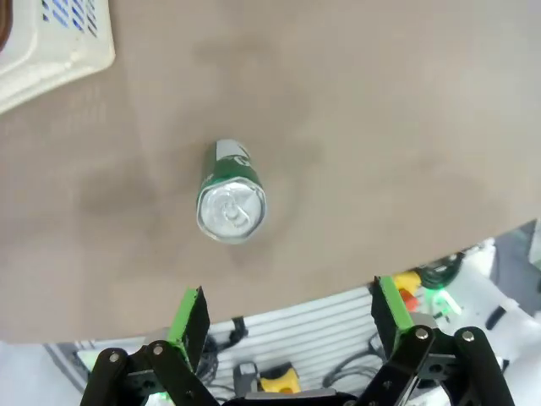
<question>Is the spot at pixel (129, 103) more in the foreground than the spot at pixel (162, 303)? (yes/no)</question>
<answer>yes</answer>
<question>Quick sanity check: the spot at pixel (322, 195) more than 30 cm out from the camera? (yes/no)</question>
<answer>yes</answer>
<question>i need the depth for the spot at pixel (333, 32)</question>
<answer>approximately 30.3 cm</answer>
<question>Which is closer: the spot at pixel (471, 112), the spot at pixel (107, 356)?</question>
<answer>the spot at pixel (107, 356)</answer>
